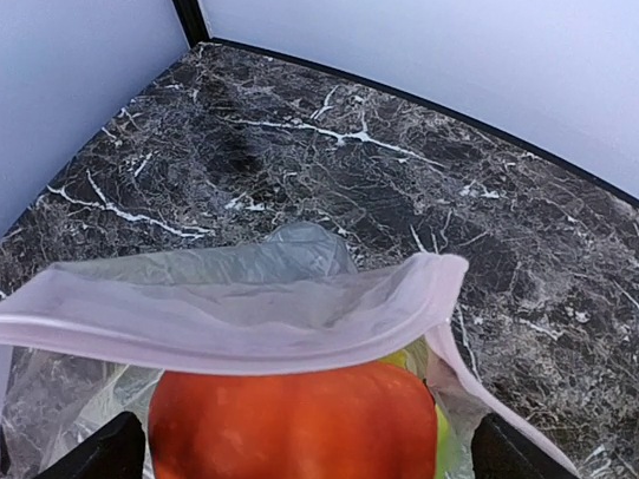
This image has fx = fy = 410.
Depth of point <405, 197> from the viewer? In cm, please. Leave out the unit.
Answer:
41.1
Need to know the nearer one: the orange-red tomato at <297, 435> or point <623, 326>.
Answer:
orange-red tomato at <297, 435>
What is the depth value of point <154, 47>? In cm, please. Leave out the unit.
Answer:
58.8
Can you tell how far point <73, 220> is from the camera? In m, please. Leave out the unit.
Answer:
0.441
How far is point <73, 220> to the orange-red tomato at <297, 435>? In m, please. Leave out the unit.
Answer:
0.477
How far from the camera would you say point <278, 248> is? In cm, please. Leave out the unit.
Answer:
39.5
